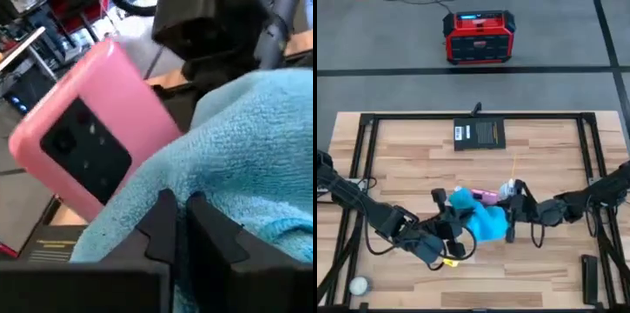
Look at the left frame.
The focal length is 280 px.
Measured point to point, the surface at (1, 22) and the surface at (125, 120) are 4419mm apart.
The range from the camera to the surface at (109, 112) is 133mm.
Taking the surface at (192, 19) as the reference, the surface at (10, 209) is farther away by 2225mm.
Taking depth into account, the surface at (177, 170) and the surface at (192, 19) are 109mm apart.
